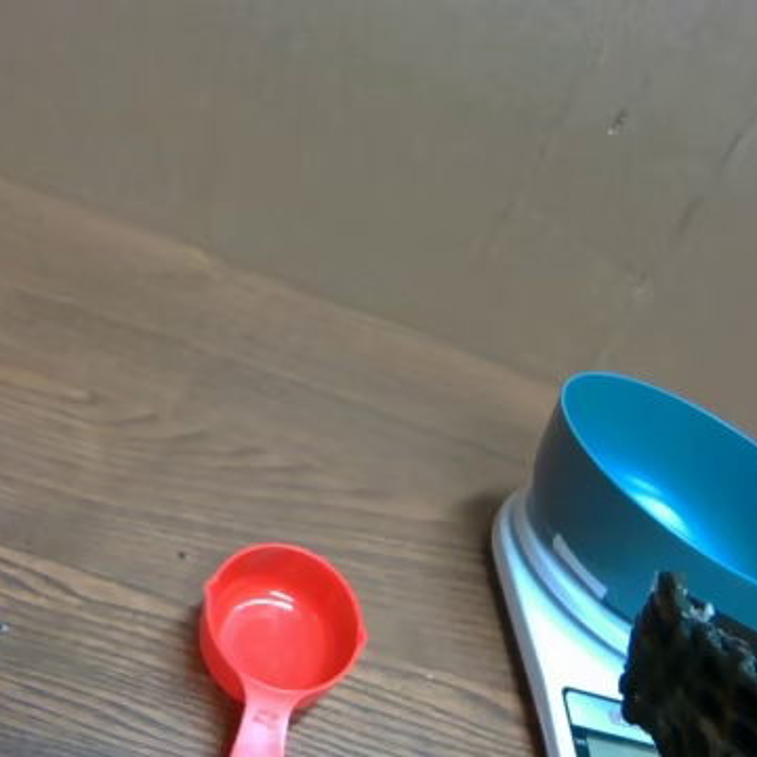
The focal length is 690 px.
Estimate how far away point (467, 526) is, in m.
0.413
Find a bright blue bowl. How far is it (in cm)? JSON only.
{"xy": [701, 505], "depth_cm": 41.5}
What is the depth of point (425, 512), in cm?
40.9
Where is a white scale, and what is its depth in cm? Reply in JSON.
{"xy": [539, 619], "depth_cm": 33.3}
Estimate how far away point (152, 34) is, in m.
0.524
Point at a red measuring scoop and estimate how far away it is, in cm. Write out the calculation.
Location: (278, 627)
Opposite edges: (259, 544), (299, 708)
Apparent size = sqrt((299 - 259)**2 + (708 - 544)**2) = 169 px
True size ~ 6.8 cm
Depth = focal length * true size / apparent size = 690 * 6.8 / 169 = 27.8 cm
